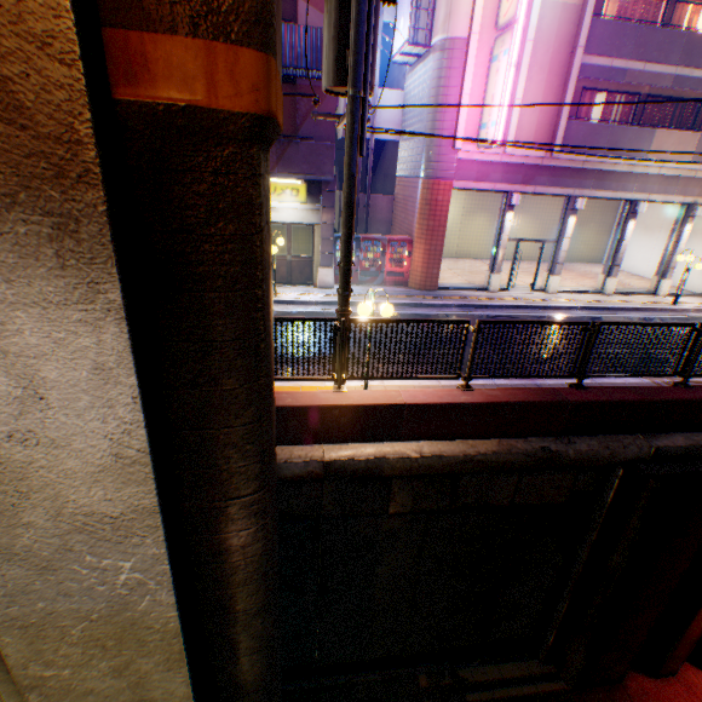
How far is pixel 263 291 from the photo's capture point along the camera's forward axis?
10.1 ft

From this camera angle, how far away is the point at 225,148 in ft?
8.10

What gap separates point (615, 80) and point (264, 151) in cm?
1742

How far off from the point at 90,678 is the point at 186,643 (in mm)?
948

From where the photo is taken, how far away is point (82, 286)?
7.63 ft

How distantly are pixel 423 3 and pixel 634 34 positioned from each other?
790 cm

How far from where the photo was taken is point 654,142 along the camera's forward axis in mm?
15057

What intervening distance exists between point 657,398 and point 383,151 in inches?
792

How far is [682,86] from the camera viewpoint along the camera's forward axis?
563 inches

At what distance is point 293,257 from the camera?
15.7 metres

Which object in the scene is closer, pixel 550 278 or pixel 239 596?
pixel 239 596

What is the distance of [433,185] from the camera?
15062mm

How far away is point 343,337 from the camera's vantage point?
630 centimetres

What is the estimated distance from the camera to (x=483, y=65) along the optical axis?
13.4m

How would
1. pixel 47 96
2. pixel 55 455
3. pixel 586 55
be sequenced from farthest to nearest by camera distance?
pixel 586 55 → pixel 55 455 → pixel 47 96

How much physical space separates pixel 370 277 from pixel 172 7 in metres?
15.0

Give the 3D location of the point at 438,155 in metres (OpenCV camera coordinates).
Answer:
(3.39, -7.53, 14.60)

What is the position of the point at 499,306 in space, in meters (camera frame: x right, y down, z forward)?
(6.08, -1.83, 15.66)

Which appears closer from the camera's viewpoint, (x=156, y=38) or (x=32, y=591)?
(x=156, y=38)

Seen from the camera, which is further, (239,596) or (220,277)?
(239,596)

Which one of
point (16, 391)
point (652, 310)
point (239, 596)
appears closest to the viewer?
point (16, 391)

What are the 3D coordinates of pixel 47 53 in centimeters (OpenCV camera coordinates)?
(-146, -144, 185)

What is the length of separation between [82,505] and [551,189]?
59.1 ft
